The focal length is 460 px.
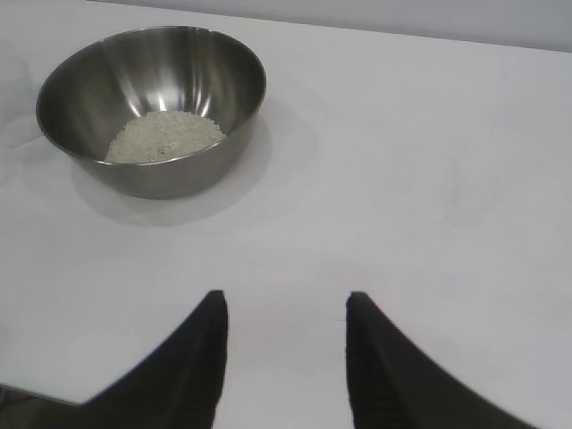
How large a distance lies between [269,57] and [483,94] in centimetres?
24.9

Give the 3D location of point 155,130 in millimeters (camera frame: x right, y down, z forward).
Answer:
(-132, -74, 458)

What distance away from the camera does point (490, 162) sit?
0.438 metres

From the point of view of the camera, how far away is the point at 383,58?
55.5cm

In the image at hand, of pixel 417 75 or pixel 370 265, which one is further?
pixel 417 75

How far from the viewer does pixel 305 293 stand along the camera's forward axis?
349mm

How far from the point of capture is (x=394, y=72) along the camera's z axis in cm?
53.6

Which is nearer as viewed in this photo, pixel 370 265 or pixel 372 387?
pixel 372 387

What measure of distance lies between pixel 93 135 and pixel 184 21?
26.7 cm

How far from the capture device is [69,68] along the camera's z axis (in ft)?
1.362

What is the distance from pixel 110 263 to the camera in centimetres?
36.9

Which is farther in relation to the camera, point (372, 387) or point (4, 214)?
point (4, 214)

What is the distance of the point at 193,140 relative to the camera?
448 mm

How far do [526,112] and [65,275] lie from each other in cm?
46.8

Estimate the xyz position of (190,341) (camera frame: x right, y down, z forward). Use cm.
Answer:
(-2.0, 2.8, 9.3)

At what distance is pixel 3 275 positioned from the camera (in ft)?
1.192

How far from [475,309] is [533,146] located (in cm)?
20.3
